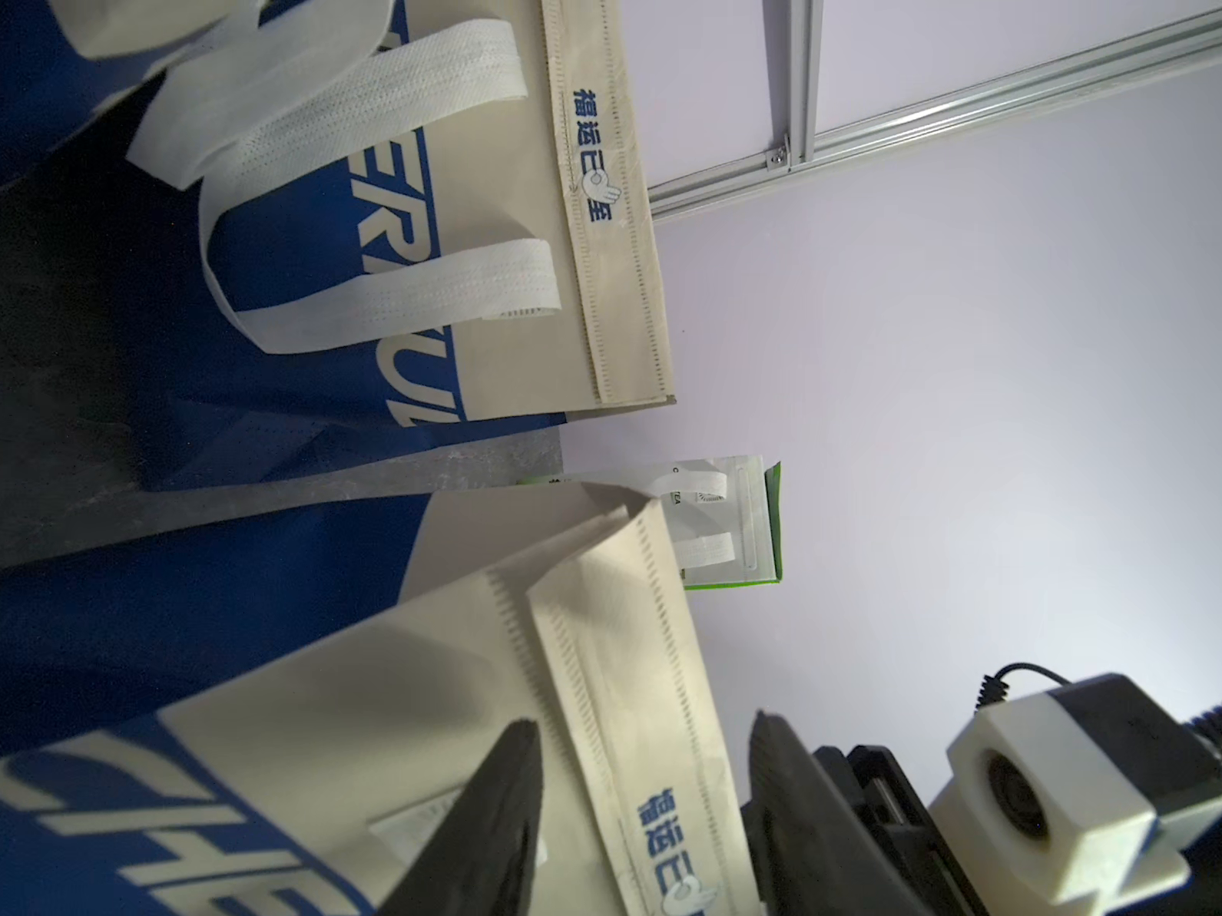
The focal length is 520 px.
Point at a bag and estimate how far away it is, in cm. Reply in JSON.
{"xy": [453, 200], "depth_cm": 21.0}
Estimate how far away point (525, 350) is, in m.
0.211
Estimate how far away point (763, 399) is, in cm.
73.5
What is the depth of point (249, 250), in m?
0.203
